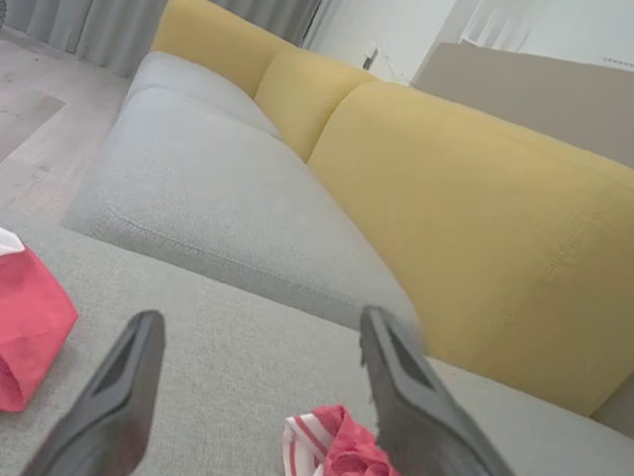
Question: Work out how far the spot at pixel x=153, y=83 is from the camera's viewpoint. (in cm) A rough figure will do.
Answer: 168 centimetres from the camera.

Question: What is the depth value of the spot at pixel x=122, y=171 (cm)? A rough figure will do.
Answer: Its depth is about 72 centimetres.

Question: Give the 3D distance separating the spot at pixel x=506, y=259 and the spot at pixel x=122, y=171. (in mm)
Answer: 594 millimetres or so.

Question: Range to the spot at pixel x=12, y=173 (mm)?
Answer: 1312 millimetres, roughly.

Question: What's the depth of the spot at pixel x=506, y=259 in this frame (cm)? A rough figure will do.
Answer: Depth: 80 centimetres.

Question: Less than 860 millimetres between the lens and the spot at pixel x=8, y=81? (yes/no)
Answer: No.

